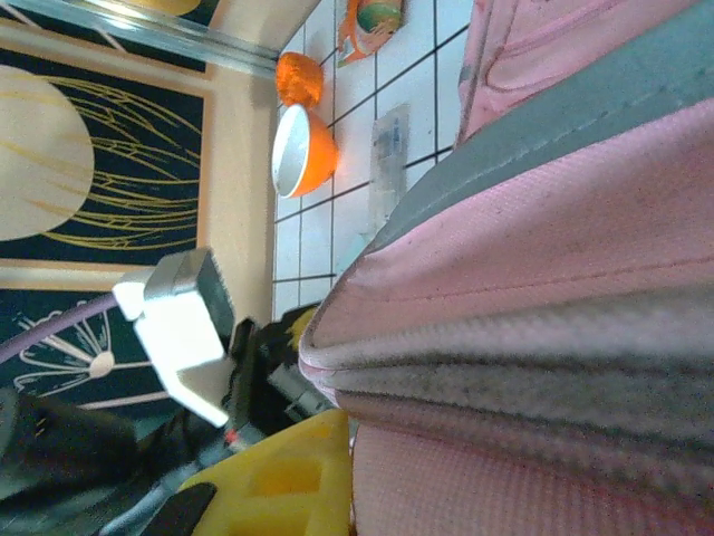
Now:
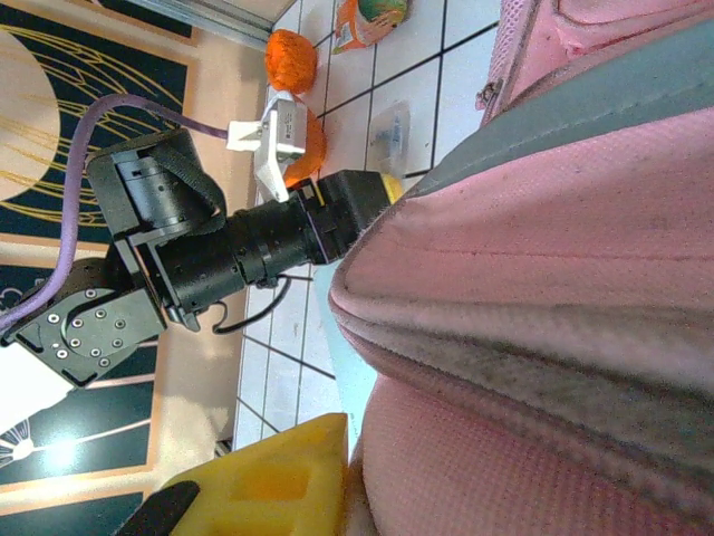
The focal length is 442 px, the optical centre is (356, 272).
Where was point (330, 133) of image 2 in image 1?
[340, 139]
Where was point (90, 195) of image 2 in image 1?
[123, 221]
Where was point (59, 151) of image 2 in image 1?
[94, 183]
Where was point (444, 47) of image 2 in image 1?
[437, 44]
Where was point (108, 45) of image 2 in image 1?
[133, 85]
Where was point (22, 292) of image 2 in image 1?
[62, 312]
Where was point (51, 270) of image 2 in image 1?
[92, 293]
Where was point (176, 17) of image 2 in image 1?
[192, 55]
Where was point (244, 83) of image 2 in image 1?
[256, 107]
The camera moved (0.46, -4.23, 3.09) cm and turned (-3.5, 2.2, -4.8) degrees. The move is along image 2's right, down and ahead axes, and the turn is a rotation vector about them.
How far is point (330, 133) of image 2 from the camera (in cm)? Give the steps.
Match in image 1: (340, 139)
Lens distortion: small
Corrected for the turn = (340, 139) rotated by (3.5, -2.2, 4.8) degrees = (335, 107)
Disparity in y = 107 - 133 = -26 px
Pixels from centre = 107 - 272 = -165 px
Depth = (focal length · move down - pixels from centre · move ahead) / disparity = (442 · (-4.23) - (-165) · 3.09) / (-26) = (-1869.66 - (-509.85)) / (-26) = -1359.81 / (-26) = 52.3 cm
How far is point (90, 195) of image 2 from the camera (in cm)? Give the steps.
Match in image 1: (123, 221)
Lens distortion: small
Corrected for the turn = (123, 221) rotated by (3.5, -2.2, 4.8) degrees = (105, 171)
Disparity in y = 171 - 195 = -24 px
Pixels from centre = 171 - 272 = -101 px
Depth = (focal length · move down - pixels from centre · move ahead) / disparity = (442 · (-4.23) - (-101) · 3.09) / (-24) = (-1869.66 - (-312.09)) / (-24) = -1557.57 / (-24) = 64.9 cm
